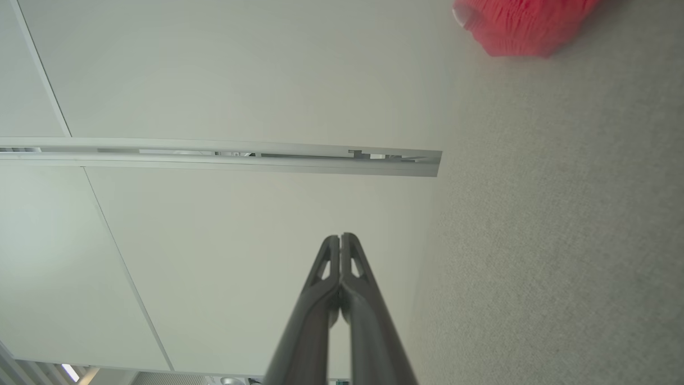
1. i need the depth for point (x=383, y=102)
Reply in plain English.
The distance between the lens and point (x=383, y=102) is 0.714 m.
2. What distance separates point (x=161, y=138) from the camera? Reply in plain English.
The range from the camera to point (x=161, y=138) is 0.731 m.
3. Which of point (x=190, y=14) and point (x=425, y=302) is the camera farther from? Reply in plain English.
From the camera's viewpoint, the farther of point (x=190, y=14) and point (x=425, y=302) is point (x=190, y=14).
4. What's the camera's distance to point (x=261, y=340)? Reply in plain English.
Along the camera's viewing axis, point (x=261, y=340) is 0.983 m out.
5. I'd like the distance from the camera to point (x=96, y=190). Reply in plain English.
The depth at point (x=96, y=190) is 0.776 m.
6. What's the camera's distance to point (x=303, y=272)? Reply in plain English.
Measured from the camera, point (x=303, y=272) is 0.876 m away.
